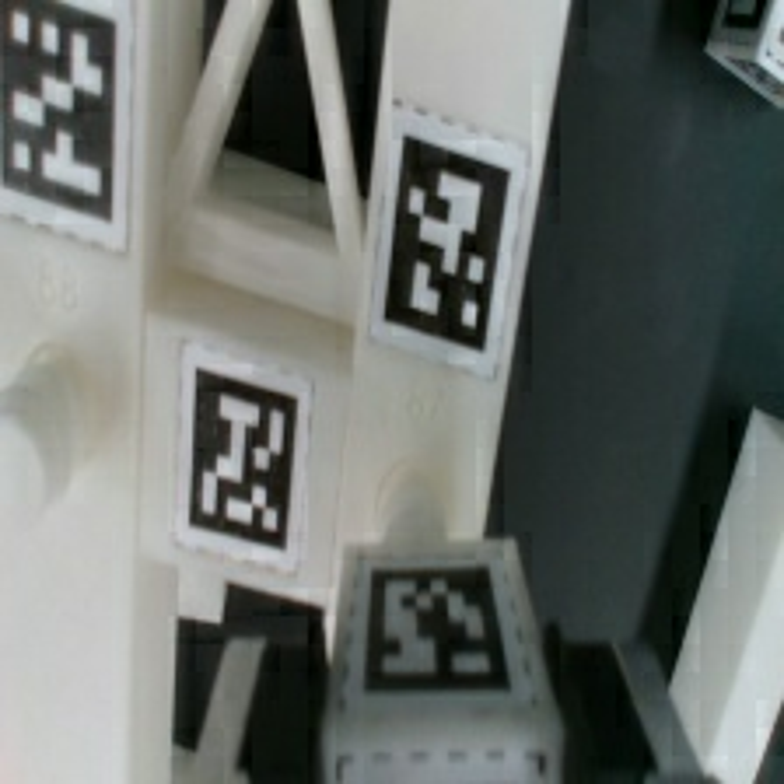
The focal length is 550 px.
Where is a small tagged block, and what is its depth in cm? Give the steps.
Location: (243, 425)
Edges: (178, 454), (304, 459)
Apparent span = sqrt((304 - 178)**2 + (459 - 454)**2) = 126 px
True span ~ 2.7 cm
Depth = focal length * true span / apparent span = 550 * 2.7 / 126 = 11.8 cm
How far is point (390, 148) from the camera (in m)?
0.10
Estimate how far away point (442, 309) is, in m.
0.11
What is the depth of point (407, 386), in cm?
11.2
